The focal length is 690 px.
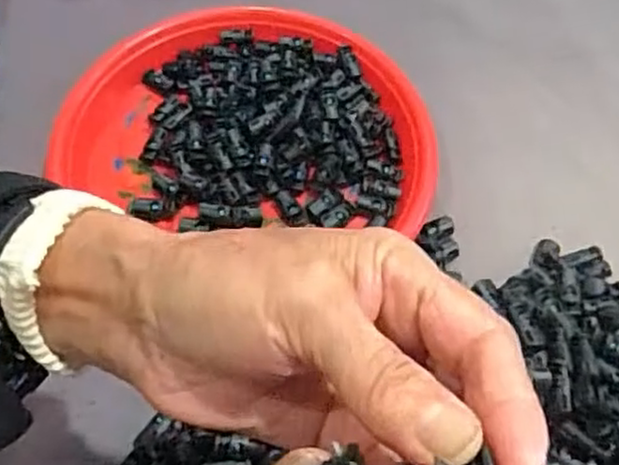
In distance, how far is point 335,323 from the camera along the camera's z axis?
0.18 m

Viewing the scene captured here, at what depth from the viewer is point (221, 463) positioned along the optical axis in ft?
1.25

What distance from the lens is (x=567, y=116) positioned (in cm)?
52.2

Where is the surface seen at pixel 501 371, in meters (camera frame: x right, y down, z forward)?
(0.048, 0.033, 0.181)

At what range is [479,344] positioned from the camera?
18.8cm

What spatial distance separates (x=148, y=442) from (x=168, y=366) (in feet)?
0.66

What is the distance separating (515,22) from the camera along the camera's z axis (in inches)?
22.05

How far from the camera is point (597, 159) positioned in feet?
1.67

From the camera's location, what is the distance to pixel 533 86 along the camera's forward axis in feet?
1.75

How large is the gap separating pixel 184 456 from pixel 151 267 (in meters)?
0.21

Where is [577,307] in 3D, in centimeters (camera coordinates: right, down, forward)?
(15.8, 4.2, 42.2)

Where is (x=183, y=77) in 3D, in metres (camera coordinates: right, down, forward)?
(-0.097, -0.120, 0.517)

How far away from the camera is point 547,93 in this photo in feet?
1.74

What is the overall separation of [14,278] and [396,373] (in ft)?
0.42

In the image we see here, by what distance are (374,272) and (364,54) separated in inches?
13.69

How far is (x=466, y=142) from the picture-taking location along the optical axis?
1.712 ft
